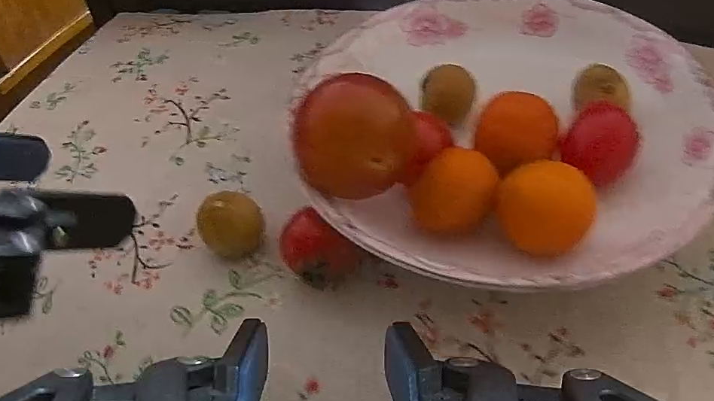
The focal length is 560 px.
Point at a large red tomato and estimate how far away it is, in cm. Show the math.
Location: (354, 128)
Opposite edges: (341, 74), (366, 198)
Size in pixels = sqrt((366 - 341)^2 + (198 - 74)^2) = 126 px
Physical size: about 4.2 cm
Depth = focal length * physical size / size in pixels = 560 * 4.2 / 126 = 18.7 cm
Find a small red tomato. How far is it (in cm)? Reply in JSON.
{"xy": [601, 141], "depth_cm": 18.7}
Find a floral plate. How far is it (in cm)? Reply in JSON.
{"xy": [517, 40], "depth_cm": 26.3}
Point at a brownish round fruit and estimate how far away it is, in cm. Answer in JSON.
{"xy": [450, 90], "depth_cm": 22.8}
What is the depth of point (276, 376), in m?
0.182
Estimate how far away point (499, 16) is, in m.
0.267
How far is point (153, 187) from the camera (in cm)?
26.0
